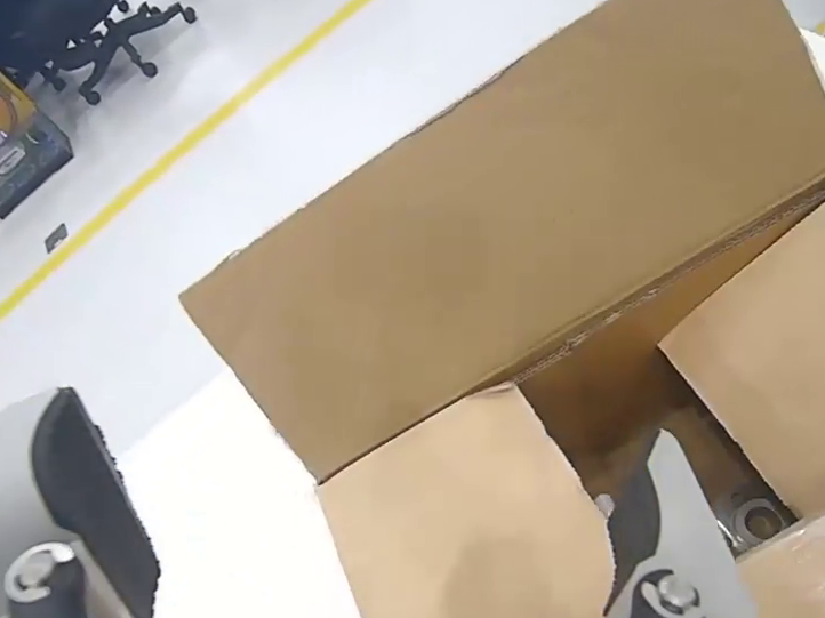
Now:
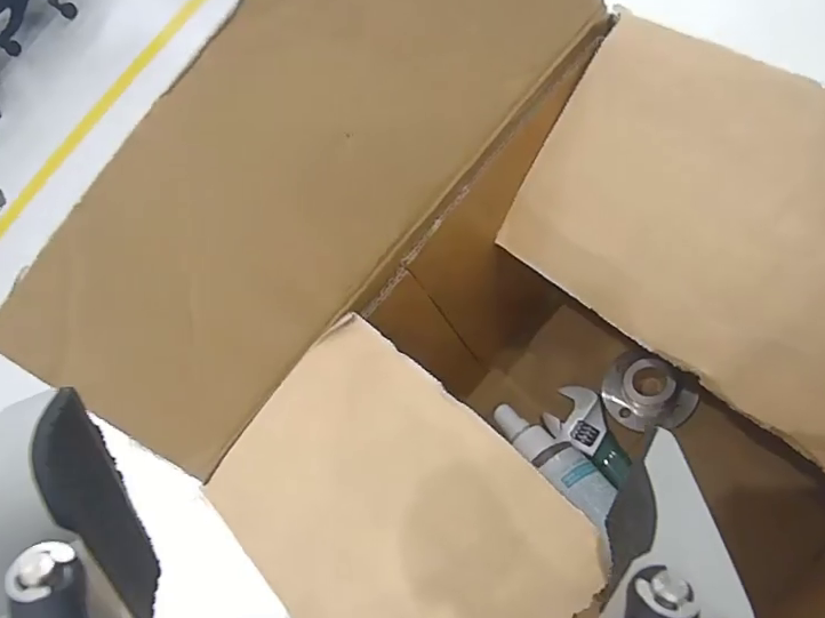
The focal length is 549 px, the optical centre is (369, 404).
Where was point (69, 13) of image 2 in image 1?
[149, 71]
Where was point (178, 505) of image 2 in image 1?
[231, 538]
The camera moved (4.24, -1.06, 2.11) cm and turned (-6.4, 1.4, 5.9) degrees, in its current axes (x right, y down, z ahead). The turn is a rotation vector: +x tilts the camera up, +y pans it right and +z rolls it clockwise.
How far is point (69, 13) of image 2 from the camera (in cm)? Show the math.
In image 1: (149, 71)
Lens distortion: too large to triangulate
Depth by eye ≈ 212.8 cm
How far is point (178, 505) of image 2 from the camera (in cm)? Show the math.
In image 1: (231, 538)
Lens distortion: small
With the camera's turn undone = (231, 538) rotated by (6.4, -1.4, -5.9) degrees = (231, 489)
Parallax in x = 231 − 178 = 53 px
Pixels from centre = 231 − 369 = -138 px
Depth = (focal length × move right − pixels from centre × move ahead) / parallax = (549 × 4.24 − (-138) × 2.11) / 53 = (2327.76 − (-291.18)) / 53 = 2618.94 / 53 = 49.4 cm
